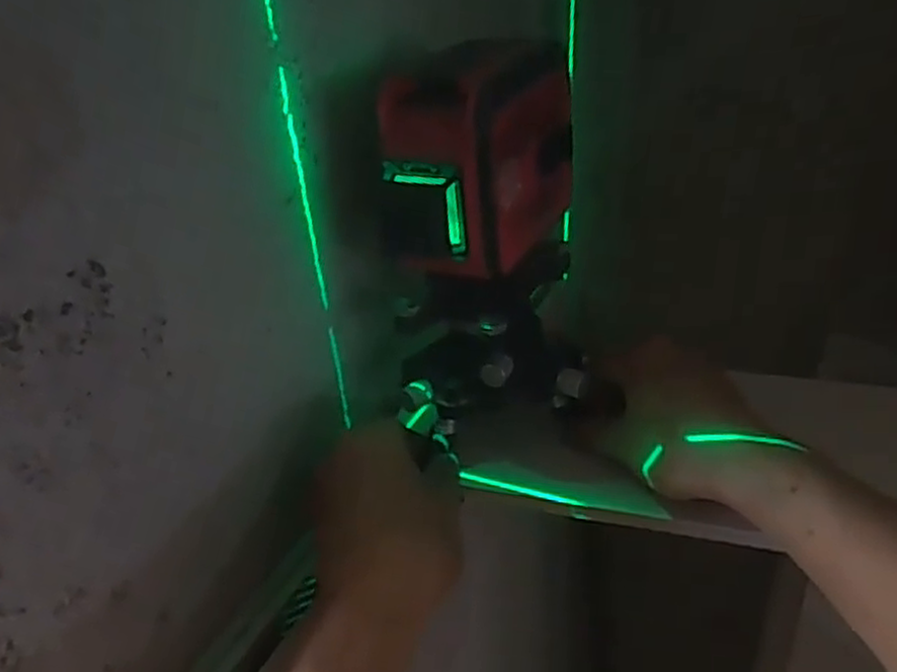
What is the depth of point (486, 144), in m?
0.363
